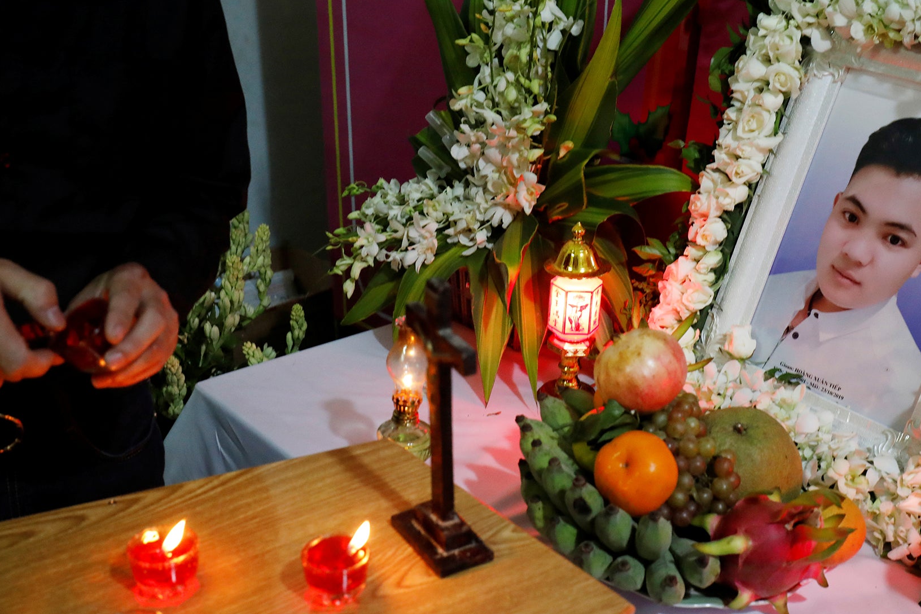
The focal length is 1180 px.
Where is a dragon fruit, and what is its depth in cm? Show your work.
Pixel: (771, 548)
Edges: (720, 562), (849, 528)
Size in pixels = √((849 − 720)² + (562 − 528)²) = 133 px
Actual size ≈ 12.7 cm
Distance from the camera = focal length × actual size ÷ size in pixels = 1180 × 12.7 ÷ 133 = 112.7 cm
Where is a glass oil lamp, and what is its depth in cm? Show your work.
Pixel: (573, 307)
Edges: (565, 388), (581, 224)
Size in pixels = √((581 − 565)² + (388 − 224)²) = 165 px
Actual size ≈ 20.9 cm
Distance from the camera = focal length × actual size ÷ size in pixels = 1180 × 20.9 ÷ 165 = 149.5 cm
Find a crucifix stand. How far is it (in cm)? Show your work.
Pixel: (439, 512)
Edges: (437, 278), (444, 577)
Size in pixels = √((444 − 437)² + (577 − 278)²) = 299 px
Actual size ≈ 24.7 cm
Distance from the camera = focal length × actual size ÷ size in pixels = 1180 × 24.7 ÷ 299 = 97.5 cm
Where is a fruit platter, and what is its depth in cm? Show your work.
Pixel: (676, 487)
Edges: (520, 418), (836, 564)
Size in pixels = √((836 − 520)² + (564 − 418)²) = 348 px
Actual size ≈ 34.4 cm
Distance from the camera = focal length × actual size ÷ size in pixels = 1180 × 34.4 ÷ 348 = 116.6 cm
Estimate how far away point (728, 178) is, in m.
1.424
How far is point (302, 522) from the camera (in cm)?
102.3
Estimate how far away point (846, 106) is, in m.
1.336
